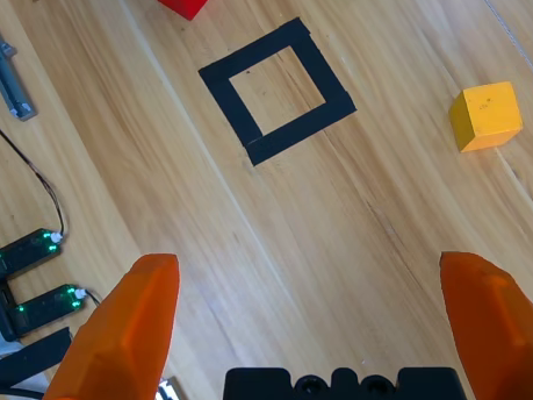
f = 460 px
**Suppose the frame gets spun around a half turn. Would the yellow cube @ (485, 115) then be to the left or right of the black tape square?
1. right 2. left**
2

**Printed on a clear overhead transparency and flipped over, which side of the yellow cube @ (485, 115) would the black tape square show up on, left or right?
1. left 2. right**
2

